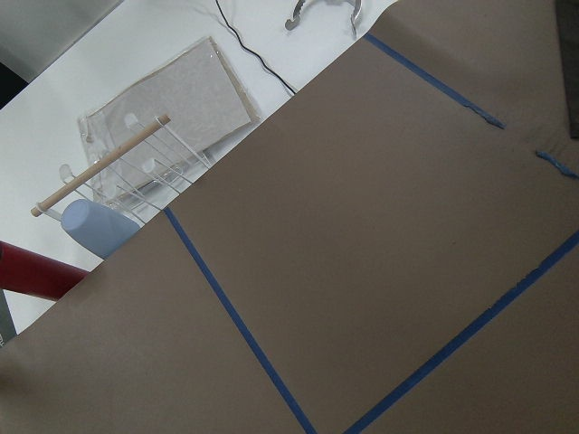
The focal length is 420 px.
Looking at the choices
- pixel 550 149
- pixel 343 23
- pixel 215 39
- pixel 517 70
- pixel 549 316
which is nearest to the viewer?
pixel 549 316

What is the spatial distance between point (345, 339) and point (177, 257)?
0.265 m

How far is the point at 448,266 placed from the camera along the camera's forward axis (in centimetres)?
47.5

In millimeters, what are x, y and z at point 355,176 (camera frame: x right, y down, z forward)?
(86, -56, 555)

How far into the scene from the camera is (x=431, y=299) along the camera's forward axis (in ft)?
1.536

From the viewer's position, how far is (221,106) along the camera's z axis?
81.1cm

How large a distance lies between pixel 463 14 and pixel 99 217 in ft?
1.960

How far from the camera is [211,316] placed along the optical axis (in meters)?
0.548

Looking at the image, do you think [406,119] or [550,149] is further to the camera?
[406,119]

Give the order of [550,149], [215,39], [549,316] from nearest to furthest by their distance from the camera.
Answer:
[549,316], [550,149], [215,39]

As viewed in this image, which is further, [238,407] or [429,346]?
[238,407]

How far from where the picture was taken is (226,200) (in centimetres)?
60.8

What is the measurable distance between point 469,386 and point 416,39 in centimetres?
46.2

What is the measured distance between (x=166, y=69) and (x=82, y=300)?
525 mm

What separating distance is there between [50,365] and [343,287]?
438 millimetres

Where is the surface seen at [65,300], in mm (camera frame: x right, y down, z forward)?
(-339, 123, 635)

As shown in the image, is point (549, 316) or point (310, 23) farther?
point (310, 23)

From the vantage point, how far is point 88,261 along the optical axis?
0.789 metres

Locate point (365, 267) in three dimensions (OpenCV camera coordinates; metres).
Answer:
(0.091, 0.057, 0.505)

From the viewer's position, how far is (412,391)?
441 millimetres

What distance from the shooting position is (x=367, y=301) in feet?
1.608

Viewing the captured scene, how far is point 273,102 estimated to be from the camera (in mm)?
778

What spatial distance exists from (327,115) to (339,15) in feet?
1.037
